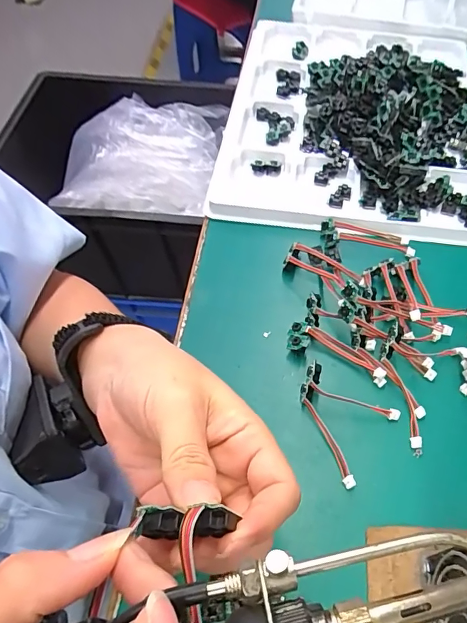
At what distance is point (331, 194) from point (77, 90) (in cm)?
82.5

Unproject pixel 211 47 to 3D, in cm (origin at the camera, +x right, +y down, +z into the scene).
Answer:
(-2.9, -80.8, 163.8)

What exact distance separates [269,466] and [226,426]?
0.027 metres

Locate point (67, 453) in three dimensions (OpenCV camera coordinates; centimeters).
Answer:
(-8.6, 8.0, 24.0)

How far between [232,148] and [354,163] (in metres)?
0.129

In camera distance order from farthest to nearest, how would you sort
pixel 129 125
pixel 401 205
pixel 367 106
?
pixel 129 125 > pixel 367 106 > pixel 401 205

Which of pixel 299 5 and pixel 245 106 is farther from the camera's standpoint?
pixel 299 5

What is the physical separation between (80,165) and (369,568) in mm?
900

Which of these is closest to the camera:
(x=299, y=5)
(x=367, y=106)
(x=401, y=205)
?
(x=401, y=205)

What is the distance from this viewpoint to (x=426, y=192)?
43.7 centimetres

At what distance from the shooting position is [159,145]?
0.946 meters

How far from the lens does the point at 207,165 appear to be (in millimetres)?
967

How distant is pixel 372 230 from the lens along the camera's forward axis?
1.406ft

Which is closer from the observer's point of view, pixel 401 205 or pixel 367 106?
pixel 401 205

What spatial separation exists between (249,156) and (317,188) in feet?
0.272

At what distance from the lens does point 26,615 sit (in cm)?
10.9

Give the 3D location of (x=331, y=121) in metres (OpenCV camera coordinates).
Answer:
(0.115, -0.195, 0.504)

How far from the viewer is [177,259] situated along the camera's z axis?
854 millimetres

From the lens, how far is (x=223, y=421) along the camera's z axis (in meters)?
0.186

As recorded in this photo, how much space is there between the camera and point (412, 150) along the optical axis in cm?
46.4

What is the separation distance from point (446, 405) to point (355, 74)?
1.364 feet

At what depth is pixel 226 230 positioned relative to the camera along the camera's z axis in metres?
0.454
